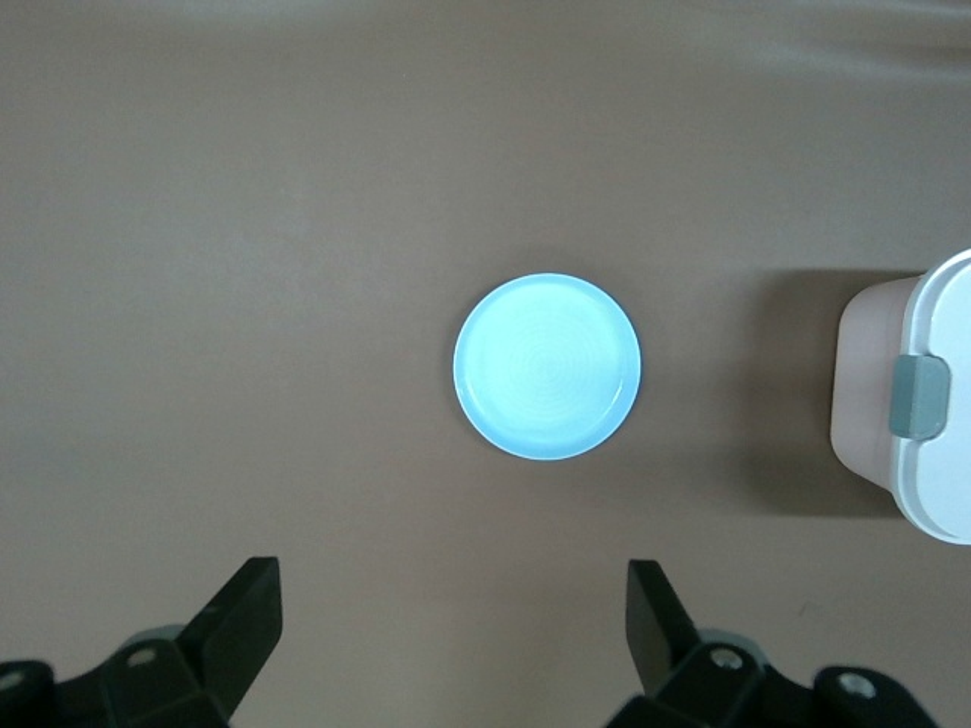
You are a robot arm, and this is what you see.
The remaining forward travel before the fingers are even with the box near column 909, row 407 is two hundred ninety-one millimetres.
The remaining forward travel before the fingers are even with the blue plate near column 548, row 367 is four hundred thirty-nine millimetres.
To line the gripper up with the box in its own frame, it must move eight millimetres up.
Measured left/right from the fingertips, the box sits three hundred thirty-six millimetres to the right.
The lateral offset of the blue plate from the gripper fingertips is sixty-eight millimetres to the right.
